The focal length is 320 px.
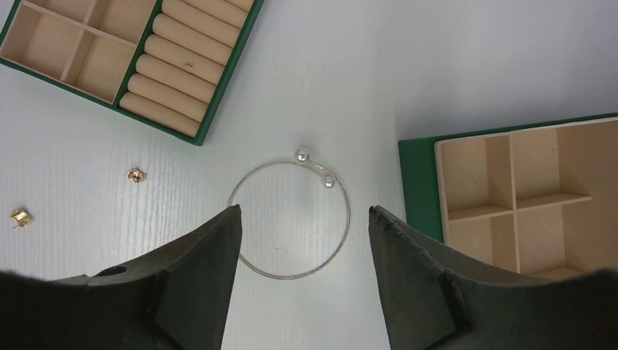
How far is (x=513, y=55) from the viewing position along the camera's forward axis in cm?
30.8

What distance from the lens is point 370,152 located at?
0.293 meters

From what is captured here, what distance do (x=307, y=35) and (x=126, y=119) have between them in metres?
0.171

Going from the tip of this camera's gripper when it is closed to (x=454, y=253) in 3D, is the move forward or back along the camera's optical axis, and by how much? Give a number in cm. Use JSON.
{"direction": "back", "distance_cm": 6.0}

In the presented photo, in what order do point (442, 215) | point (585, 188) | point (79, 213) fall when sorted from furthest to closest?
point (585, 188) → point (79, 213) → point (442, 215)

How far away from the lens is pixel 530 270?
318 millimetres

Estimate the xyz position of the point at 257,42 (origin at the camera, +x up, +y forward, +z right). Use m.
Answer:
(0.116, 0.274, -0.043)

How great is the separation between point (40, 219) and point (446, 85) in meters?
0.376

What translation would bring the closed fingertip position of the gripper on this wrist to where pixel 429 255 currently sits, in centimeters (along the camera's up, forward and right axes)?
(-0.5, -6.4, 3.5)

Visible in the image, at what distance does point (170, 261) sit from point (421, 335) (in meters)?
0.068

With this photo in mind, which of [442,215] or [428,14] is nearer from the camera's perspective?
[442,215]

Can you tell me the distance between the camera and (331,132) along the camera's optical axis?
0.942 ft

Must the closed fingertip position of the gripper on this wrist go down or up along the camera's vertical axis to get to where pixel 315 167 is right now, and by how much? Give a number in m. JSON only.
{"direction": "up", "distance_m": 0.025}

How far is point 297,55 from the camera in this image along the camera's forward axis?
0.279 metres

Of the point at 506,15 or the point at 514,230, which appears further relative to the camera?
the point at 506,15

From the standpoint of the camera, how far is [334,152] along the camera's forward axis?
11.36 inches

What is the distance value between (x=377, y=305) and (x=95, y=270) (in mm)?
254

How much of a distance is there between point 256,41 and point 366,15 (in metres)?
0.104

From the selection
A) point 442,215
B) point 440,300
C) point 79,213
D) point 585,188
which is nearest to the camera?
point 440,300

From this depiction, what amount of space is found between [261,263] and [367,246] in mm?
101

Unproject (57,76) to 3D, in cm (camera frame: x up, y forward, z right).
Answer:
(8.0, 24.9, -19.9)

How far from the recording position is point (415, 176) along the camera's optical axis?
269 mm

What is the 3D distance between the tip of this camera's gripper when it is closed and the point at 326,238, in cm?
15.0

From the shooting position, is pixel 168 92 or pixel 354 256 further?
pixel 354 256

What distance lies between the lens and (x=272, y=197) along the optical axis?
0.283 meters

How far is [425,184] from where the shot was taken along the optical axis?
25.4 cm

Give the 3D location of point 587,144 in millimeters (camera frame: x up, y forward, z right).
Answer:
(29, 284, 255)
